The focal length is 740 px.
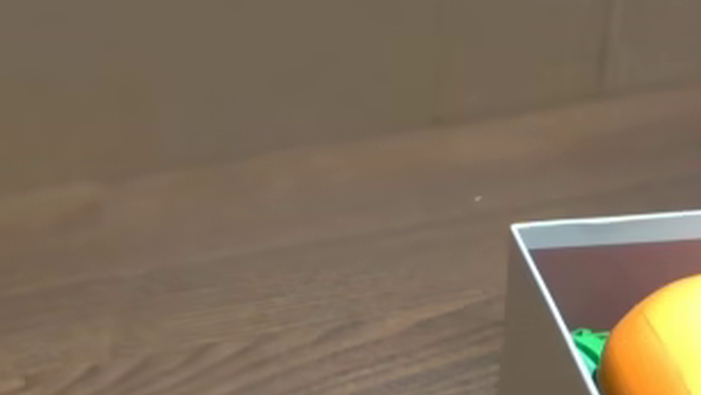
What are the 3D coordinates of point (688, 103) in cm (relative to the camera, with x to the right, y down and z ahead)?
(27.0, -7.4, 64.7)

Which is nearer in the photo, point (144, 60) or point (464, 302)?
point (464, 302)

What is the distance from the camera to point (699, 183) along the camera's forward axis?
523 millimetres

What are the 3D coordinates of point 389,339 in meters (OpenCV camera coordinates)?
(0.019, 0.074, 0.392)

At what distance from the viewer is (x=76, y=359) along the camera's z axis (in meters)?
0.384

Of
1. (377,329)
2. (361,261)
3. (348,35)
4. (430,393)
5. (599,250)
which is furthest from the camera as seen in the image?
(348,35)

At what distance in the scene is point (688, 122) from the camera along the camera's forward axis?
61.5cm

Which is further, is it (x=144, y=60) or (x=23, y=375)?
(x=144, y=60)

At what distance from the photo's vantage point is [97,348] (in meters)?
0.392

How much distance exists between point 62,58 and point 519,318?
0.396 metres

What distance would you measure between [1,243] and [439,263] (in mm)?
307

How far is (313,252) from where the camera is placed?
0.470m

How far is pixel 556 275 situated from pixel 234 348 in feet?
0.553

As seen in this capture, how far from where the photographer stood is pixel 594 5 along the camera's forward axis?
635mm

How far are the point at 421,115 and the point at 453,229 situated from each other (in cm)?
17.2

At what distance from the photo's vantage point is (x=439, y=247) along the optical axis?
1.539 feet

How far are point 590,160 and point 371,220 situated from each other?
0.174 meters

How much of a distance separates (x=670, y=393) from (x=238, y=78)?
1.361ft

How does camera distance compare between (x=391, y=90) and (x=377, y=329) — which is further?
(x=391, y=90)

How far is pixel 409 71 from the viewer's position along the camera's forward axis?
0.617m

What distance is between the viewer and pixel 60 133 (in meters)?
0.561

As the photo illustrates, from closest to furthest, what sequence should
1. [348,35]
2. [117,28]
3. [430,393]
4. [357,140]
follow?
[430,393]
[117,28]
[348,35]
[357,140]

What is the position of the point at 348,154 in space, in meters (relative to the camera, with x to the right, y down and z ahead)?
(-0.004, -0.034, 0.600)
